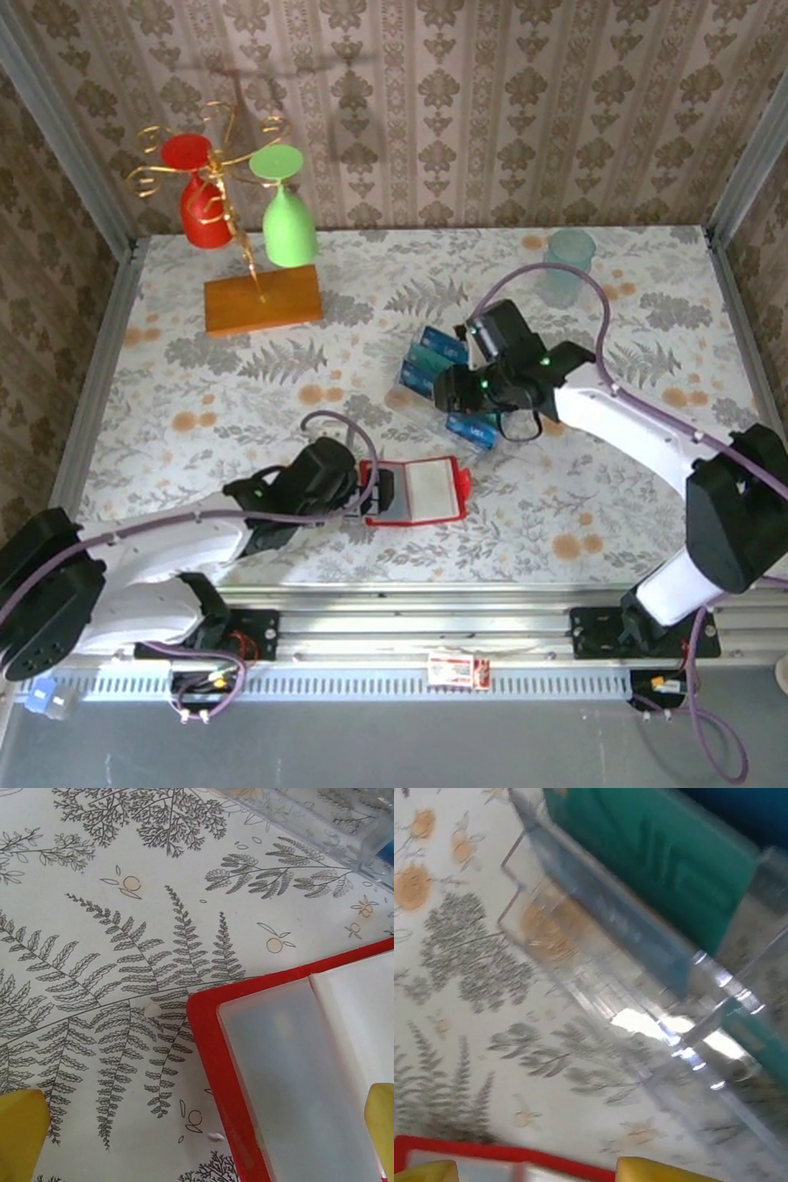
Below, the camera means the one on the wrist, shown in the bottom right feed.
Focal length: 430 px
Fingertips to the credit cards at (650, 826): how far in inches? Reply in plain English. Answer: The fingertips are 3.7 in from the credit cards at (650, 826).
